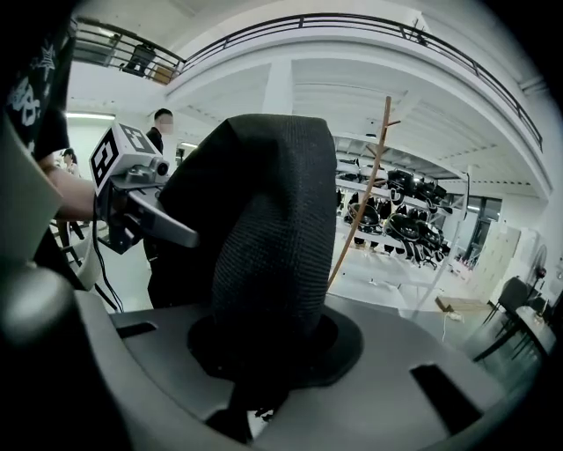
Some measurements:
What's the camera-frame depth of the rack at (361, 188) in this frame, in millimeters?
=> 1045mm.
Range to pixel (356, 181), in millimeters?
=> Around 1156mm.
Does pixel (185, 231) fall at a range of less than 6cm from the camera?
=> no
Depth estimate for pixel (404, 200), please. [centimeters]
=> Around 91.3cm.
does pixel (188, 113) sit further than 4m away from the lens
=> no
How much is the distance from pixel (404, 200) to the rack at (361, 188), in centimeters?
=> Roughly 40.4cm in a straight line.
